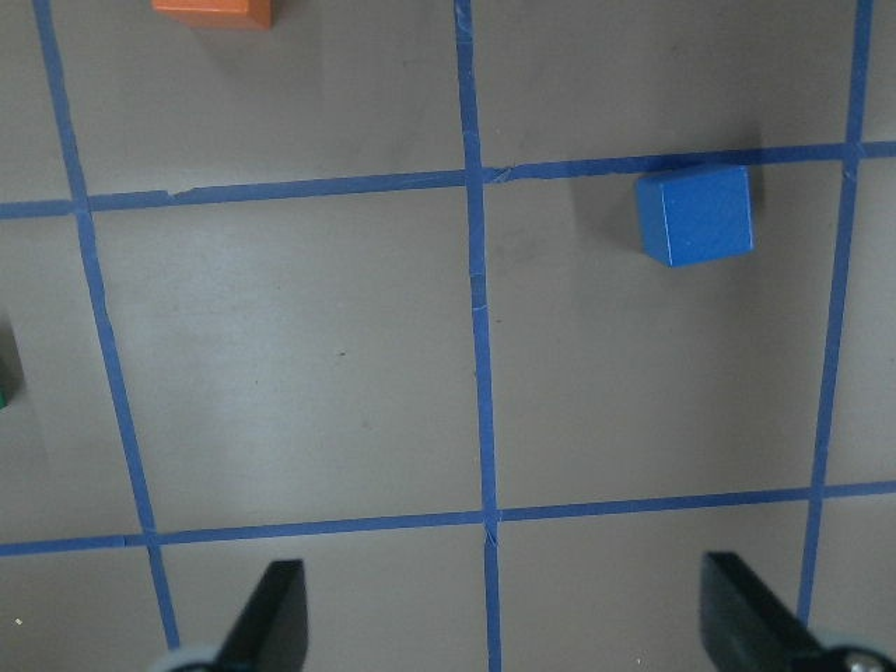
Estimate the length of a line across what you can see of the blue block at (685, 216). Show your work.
Actual span ≈ 6.3 cm
Endpoints: (640, 222), (749, 208)
Span in the image = √((749 − 640)² + (222 − 208)²) = 110 px
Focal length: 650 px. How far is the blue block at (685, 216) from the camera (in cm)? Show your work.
Distance from the camera = focal length × actual span ÷ span in the image = 650 × 6.3 ÷ 110 = 37.2 cm
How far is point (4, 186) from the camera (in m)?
0.400
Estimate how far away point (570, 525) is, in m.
0.473
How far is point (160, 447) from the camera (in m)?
0.450
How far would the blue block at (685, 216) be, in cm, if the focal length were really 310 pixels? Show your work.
Distance from the camera = focal length × actual span ÷ span in the image = 310 × 6.3 ÷ 110 = 17.8 cm
